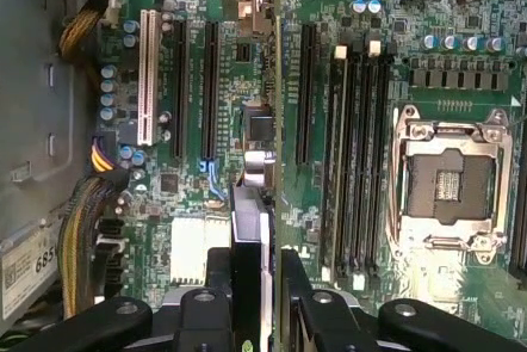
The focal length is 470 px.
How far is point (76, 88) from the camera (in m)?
0.291
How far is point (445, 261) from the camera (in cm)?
30.7
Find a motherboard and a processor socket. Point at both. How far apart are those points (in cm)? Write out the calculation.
Motherboard: at (408, 166), depth ~ 30.1 cm
Processor socket: at (451, 167), depth ~ 30.0 cm
Offset in the image plane ~ 2.8 cm
Depth offset = 30.1 - 30.0 = 0.1 cm
Total distance = sqrt(offset in the image plane**2 + depth offset**2) = sqrt(2.8**2 + 0.1**2) = 2.8 cm
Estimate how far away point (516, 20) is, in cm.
29.2
